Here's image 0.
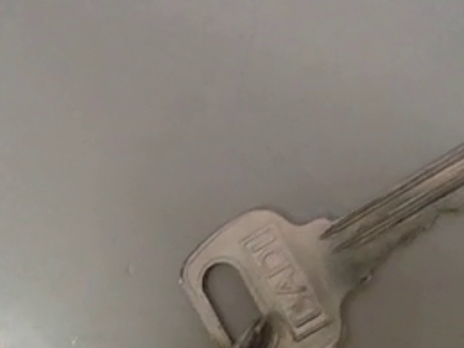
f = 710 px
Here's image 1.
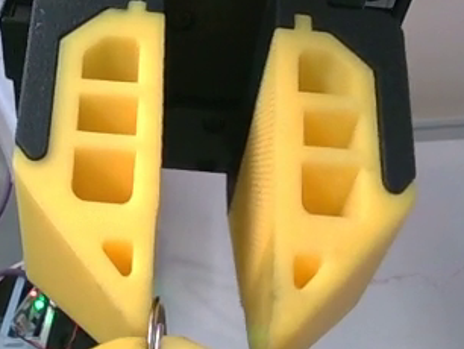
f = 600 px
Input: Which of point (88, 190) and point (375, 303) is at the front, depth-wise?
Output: Point (88, 190).
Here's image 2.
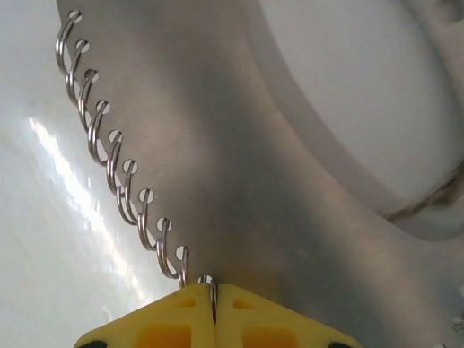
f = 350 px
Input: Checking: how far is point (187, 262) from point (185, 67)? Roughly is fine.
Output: 62 mm.
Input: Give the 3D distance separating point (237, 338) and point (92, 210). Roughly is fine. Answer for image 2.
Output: 82 mm.
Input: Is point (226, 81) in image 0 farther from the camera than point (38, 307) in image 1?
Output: No.
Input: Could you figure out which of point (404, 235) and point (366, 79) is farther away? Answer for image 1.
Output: Point (404, 235).
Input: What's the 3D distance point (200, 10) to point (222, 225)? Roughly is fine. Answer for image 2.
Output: 70 mm.
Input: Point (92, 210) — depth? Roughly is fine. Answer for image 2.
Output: 126 mm.
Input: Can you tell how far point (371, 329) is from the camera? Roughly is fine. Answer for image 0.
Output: 105 mm.
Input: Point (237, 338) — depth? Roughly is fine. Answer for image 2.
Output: 66 mm.
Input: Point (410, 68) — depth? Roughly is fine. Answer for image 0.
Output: 106 mm.
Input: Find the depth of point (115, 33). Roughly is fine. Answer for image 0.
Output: 117 mm.
